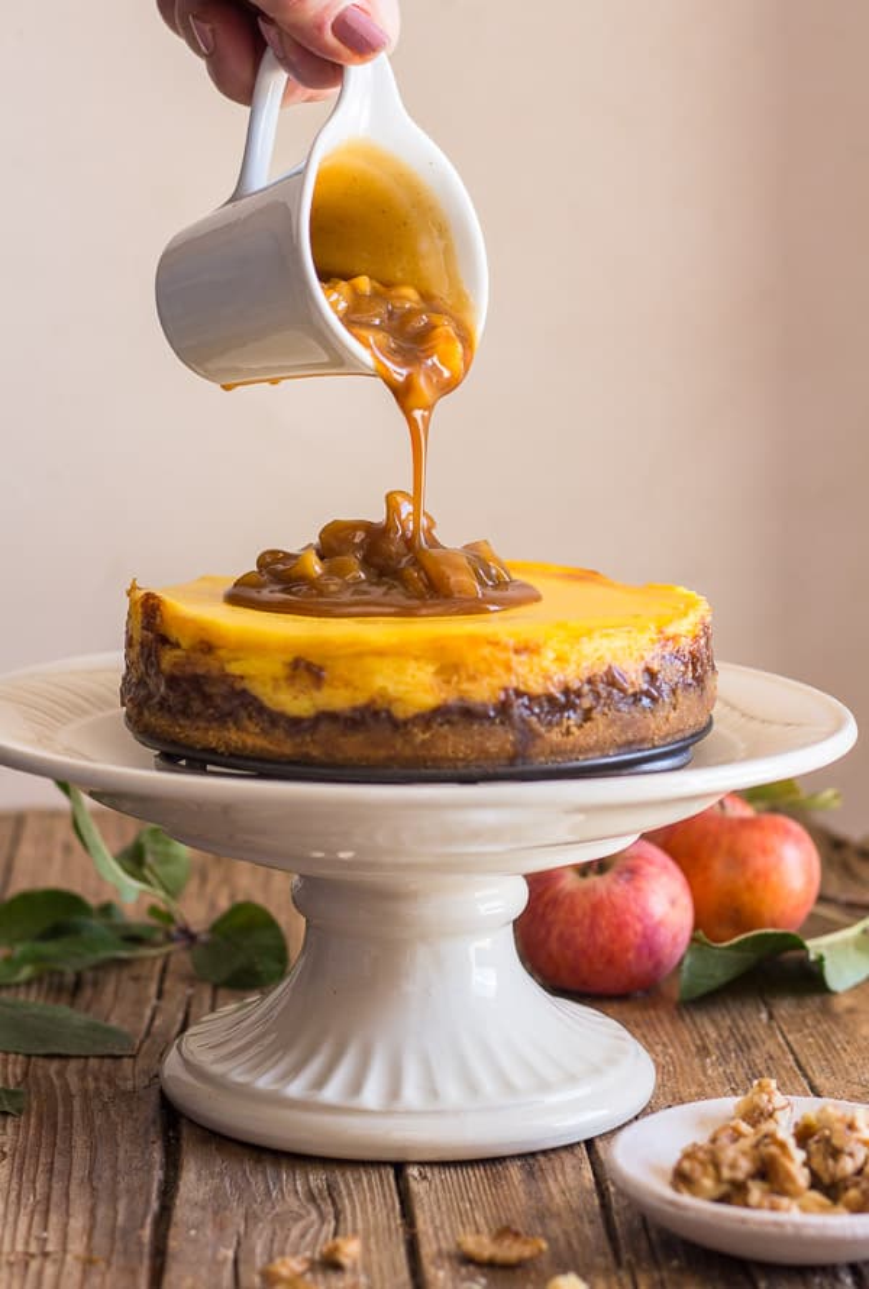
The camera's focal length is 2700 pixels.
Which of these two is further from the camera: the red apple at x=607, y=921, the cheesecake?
red apple
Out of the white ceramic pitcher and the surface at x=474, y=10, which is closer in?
white ceramic pitcher
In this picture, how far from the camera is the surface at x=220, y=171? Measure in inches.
54.3
